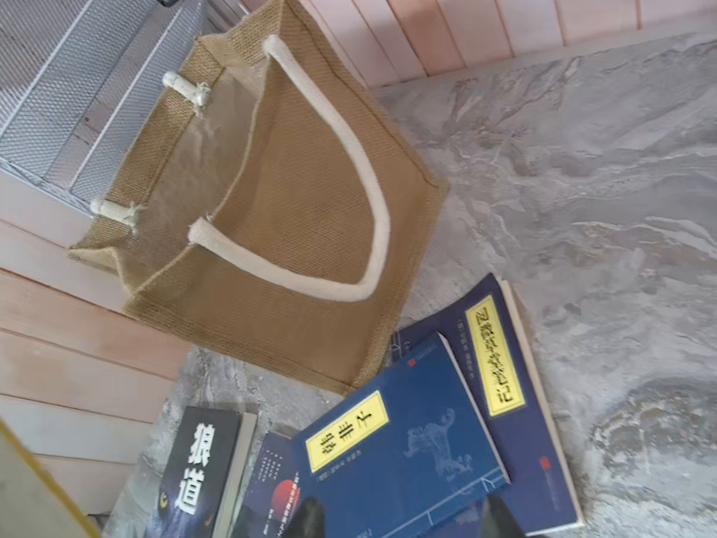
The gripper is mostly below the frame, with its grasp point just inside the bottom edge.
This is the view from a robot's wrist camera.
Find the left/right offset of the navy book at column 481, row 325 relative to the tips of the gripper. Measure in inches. 2.6 inches right
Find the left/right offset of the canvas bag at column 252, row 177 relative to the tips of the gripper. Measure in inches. 4.0 inches left
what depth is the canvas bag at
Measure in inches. 10.4 inches
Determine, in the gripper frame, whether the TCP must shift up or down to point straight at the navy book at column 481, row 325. down
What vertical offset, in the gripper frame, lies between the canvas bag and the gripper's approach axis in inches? 1.2 inches up
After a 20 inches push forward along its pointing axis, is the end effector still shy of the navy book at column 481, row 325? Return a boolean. false
